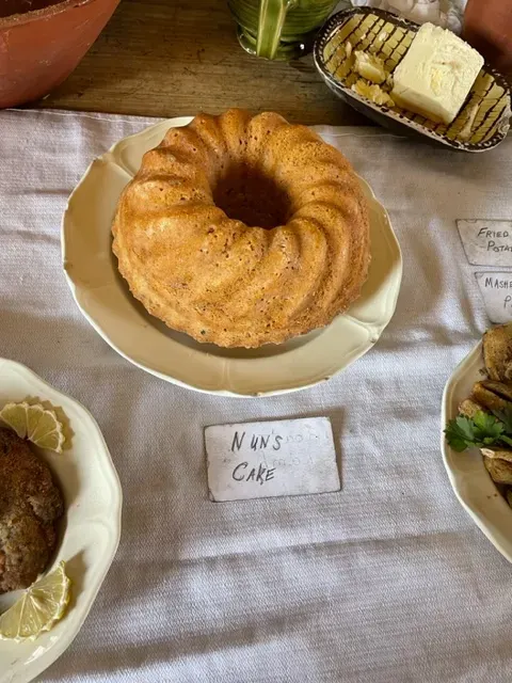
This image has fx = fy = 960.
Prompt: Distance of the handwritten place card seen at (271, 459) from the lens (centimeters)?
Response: 75.6 cm.

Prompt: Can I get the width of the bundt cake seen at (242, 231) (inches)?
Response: 7.7 in.

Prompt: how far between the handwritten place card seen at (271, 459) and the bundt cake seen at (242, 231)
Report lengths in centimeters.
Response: 18.2 cm.

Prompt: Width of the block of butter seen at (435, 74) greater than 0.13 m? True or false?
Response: False.

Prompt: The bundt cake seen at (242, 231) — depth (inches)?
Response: 28.0 in.

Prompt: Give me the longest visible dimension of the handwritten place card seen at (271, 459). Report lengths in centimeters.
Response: 10.1 cm.

